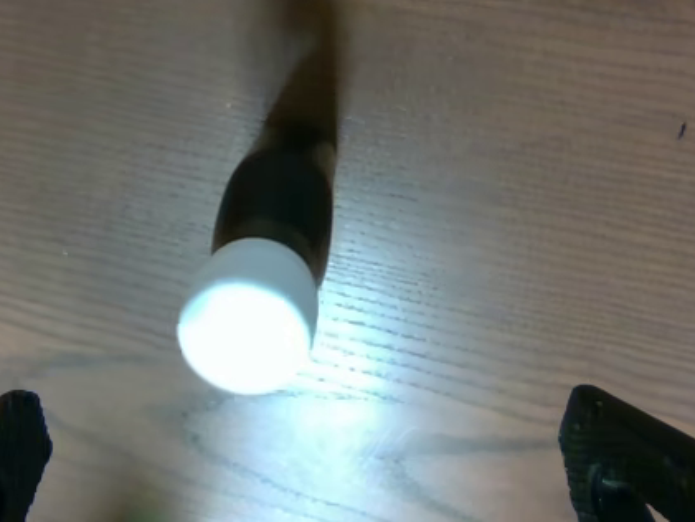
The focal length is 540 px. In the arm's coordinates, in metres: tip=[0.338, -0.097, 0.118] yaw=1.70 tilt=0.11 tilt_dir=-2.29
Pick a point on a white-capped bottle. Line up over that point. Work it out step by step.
White-capped bottle: at (253, 284)
Spot straight below the gripper: (295, 348)
Offset right in the picture ≈ -0.008 m
Offset up in the picture ≈ 0.014 m
Picture right, in the arm's axes = (cos(yaw), sin(yaw)) = (cos(1.70), sin(1.70)) = (-0.129, 0.992)
Picture up, in the arm's axes = (-sin(yaw), cos(yaw)) = (-0.992, -0.129)
Move = offset right × picture right + offset up × picture up = -0.008 × (-0.129, 0.992) + 0.014 × (-0.992, -0.129) = (-0.013, -0.010) m
Target = tip + move = (0.338, -0.097) + (-0.013, -0.010) = (0.325, -0.107) m
Distance to move = √((-0.013)² + (-0.010)²) = 0.016 m
Lined up before moving (within 0.02 m)? 0.016 < 0.02, so yes
